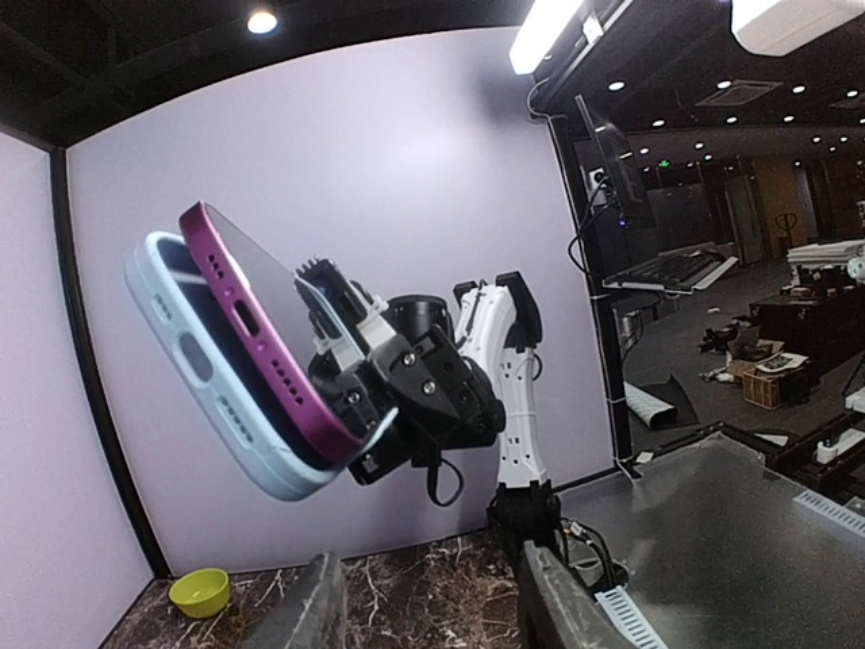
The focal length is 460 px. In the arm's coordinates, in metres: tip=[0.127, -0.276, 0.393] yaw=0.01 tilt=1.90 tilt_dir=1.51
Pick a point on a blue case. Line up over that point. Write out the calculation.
Blue case: at (184, 317)
Going straight down, the gripper lands: below the picture
Gap right in the picture ≈ -0.039 m
Gap up in the picture ≈ 0.002 m
Picture right, in the arm's axes = (cos(yaw), sin(yaw)) = (cos(0.01), sin(0.01)) = (1.000, 0.010)
Picture up, in the arm's axes = (-sin(yaw), cos(yaw)) = (-0.010, 1.000)
Move = gap right * picture right + gap up * picture up = -0.039 * (1.000, 0.010) + 0.002 * (-0.010, 1.000) = (-0.039, 0.002) m
Target = tip + move = (0.127, -0.276) + (-0.039, 0.002) = (0.088, -0.274) m
Distance to move = sqrt((-0.039)^2 + 0.002^2) = 0.039 m
Lined up before moving (within 0.02 m)? 0.039 >= 0.02, so no
